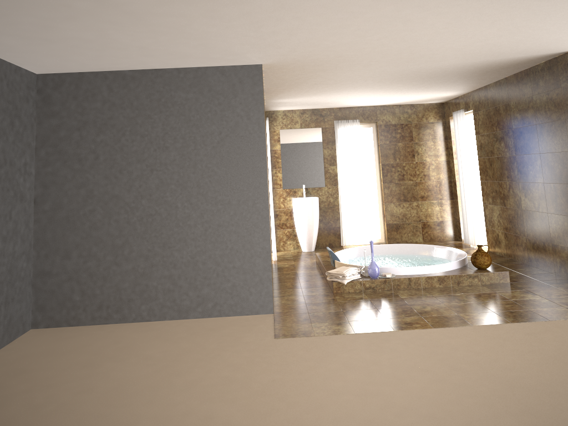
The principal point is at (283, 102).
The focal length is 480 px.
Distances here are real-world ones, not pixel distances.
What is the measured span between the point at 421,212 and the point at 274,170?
276 cm

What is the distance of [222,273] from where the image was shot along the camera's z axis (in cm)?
473

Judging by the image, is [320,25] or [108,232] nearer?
[320,25]

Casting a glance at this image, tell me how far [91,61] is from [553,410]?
14.3ft

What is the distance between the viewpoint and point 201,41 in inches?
161

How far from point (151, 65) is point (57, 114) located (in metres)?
1.10

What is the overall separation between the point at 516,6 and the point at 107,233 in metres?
4.20

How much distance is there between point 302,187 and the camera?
8632 mm

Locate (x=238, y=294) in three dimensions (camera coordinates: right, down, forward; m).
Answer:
(-0.45, 1.88, 4.70)

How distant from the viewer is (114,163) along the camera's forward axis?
15.9 feet

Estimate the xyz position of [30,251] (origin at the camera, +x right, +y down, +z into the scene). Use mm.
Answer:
(-2462, 1444, 4651)

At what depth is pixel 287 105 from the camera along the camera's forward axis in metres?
8.21

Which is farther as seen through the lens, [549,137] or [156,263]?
[549,137]

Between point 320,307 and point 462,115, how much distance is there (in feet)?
14.9

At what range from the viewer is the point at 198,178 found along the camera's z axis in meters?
4.85

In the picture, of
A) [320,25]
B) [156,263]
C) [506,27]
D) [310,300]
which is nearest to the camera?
[320,25]

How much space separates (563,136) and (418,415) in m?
3.88

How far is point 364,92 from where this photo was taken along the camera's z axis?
24.0 feet

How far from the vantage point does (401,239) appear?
28.1ft

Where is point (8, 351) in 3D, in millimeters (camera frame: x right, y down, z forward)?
(-2297, 2079, 3999)

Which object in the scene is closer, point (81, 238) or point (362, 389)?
point (362, 389)

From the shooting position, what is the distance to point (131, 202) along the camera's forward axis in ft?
15.7

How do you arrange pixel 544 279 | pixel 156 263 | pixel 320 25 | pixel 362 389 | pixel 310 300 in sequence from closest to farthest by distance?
1. pixel 362 389
2. pixel 320 25
3. pixel 156 263
4. pixel 310 300
5. pixel 544 279
